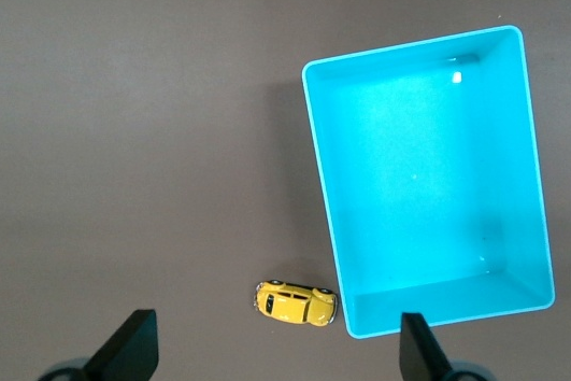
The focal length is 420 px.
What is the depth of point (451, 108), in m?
0.548
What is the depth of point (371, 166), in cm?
55.9
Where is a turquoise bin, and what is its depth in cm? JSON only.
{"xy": [423, 126], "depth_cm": 55.1}
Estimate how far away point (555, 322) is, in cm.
57.4
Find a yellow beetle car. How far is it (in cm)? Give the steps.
Position in the image: (280, 300)
Edge pixels: (255, 296), (336, 310)
Apparent span = sqrt((336 - 255)^2 + (310 - 296)^2) = 82 px
Real span: about 11.1 cm
Depth = focal length * real span / apparent span = 420 * 11.1 / 82 = 56.9 cm
